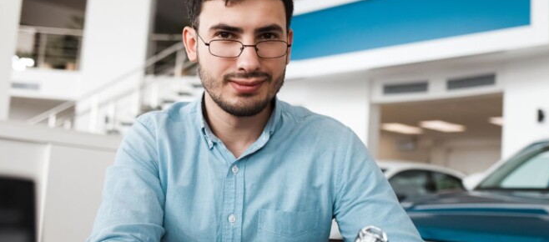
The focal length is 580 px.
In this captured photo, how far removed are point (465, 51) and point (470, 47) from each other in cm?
9

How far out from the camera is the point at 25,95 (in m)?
13.1

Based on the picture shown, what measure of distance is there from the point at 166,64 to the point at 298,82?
127 inches

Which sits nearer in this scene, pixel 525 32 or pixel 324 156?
pixel 324 156

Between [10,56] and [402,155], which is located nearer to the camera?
[10,56]

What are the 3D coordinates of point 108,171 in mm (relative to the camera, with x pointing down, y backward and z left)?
(115, -1322, 376)

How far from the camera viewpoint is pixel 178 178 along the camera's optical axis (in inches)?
52.7

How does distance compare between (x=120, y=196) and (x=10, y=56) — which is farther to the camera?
(x=10, y=56)

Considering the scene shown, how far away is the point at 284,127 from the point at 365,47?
24.8ft

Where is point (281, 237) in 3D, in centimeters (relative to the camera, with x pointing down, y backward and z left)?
(26, -132, -2)

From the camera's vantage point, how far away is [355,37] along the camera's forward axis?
8913 mm

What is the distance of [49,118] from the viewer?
1128cm

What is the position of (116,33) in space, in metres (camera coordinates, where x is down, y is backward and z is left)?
(-1.89, -12.66, 3.43)

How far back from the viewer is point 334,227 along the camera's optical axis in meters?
1.64

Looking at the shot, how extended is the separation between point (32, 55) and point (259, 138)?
13.2m

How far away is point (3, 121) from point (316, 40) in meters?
7.92

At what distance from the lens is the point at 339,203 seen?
1383mm

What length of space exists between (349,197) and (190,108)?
0.46 metres

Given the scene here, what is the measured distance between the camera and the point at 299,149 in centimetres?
142

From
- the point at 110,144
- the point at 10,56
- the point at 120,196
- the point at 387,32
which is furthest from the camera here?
the point at 387,32

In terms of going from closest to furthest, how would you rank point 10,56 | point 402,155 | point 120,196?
point 120,196 < point 10,56 < point 402,155

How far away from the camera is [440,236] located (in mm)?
2039

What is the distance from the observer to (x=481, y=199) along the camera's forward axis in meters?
2.48
